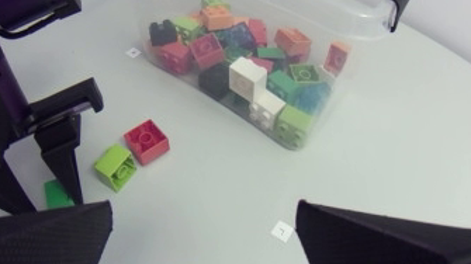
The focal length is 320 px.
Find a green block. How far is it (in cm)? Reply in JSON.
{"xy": [115, 166], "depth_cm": 27.0}
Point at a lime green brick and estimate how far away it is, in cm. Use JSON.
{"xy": [294, 121], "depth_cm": 28.1}
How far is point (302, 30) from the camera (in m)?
0.202
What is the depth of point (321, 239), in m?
0.088
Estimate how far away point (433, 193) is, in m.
0.277
